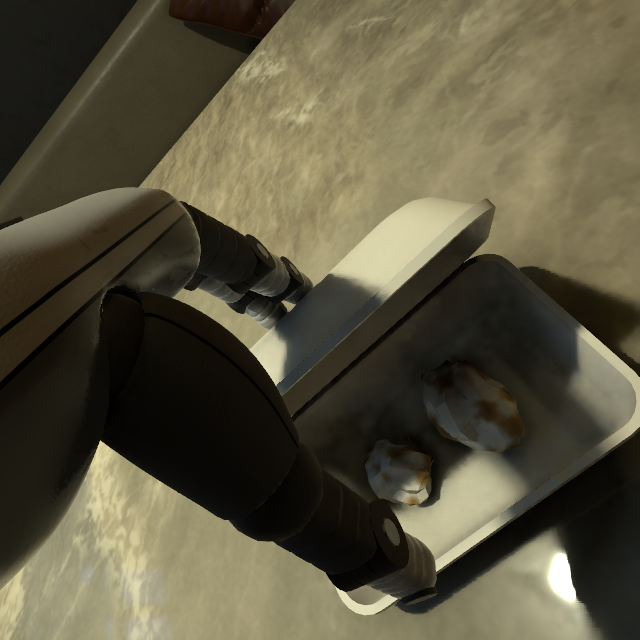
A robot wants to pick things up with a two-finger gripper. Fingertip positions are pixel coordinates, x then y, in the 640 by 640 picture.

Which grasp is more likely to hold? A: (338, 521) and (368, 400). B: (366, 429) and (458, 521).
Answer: B

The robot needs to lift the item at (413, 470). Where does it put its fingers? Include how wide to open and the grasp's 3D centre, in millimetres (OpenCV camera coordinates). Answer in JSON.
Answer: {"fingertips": [[406, 423], [407, 520]], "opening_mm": 55, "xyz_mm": [51, 88, 286]}

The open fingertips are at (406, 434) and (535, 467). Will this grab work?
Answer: No

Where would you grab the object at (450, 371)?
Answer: [[455, 463], [494, 354]]

